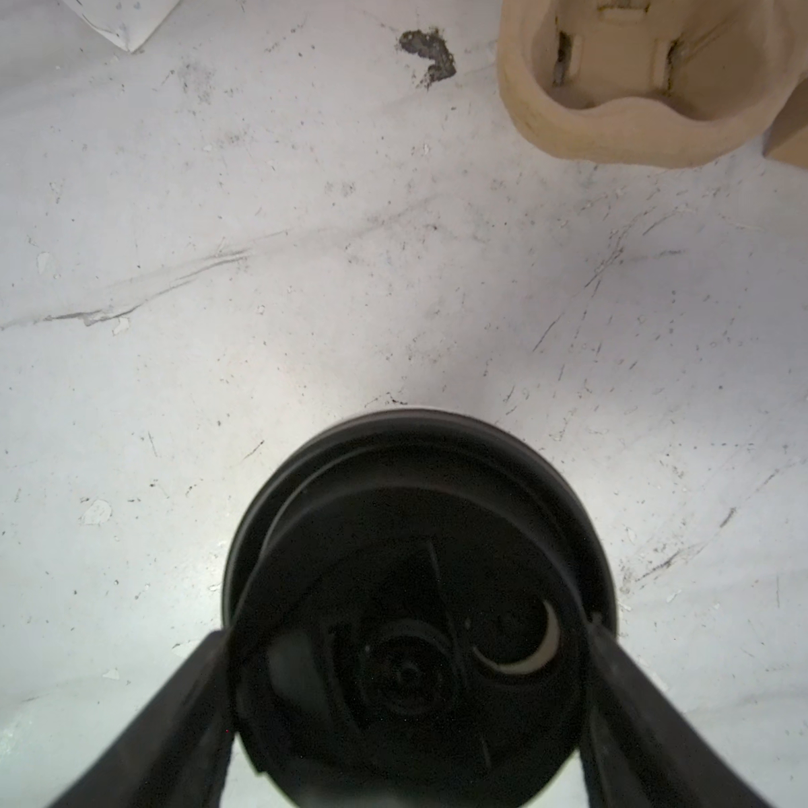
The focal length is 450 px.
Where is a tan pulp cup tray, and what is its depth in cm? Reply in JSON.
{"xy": [658, 82], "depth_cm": 19.6}
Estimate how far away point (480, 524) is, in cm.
8.4
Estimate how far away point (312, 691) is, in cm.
8.7
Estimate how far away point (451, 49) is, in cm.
22.5
